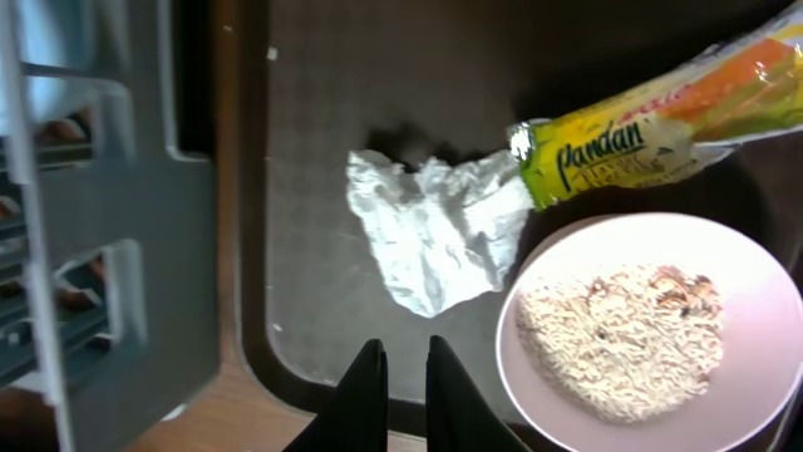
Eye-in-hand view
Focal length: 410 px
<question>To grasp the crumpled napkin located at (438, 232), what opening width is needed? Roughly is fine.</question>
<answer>8 centimetres</answer>
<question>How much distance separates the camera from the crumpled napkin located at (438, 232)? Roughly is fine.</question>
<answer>20 centimetres</answer>
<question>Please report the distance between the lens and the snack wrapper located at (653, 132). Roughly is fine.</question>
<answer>18 centimetres</answer>
